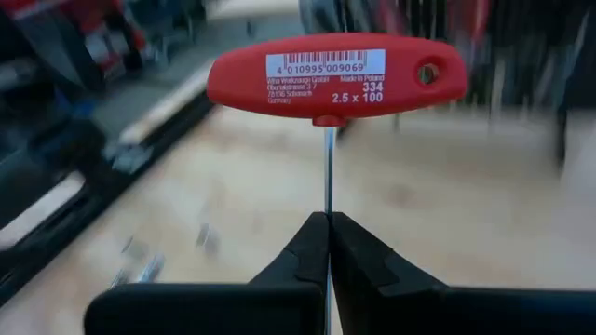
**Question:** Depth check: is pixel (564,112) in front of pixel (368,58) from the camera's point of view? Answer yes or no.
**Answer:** No

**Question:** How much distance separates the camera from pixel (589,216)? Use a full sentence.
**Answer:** From the viewpoint of this photo, pixel (589,216) is 27.7 cm away.

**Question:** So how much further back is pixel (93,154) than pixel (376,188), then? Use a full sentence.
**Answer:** In this image, pixel (93,154) is behind pixel (376,188) by roughly 10.9 cm.

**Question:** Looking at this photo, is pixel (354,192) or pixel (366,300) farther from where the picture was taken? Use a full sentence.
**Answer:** Given pixel (354,192) and pixel (366,300), the farther one from the lens is pixel (354,192).

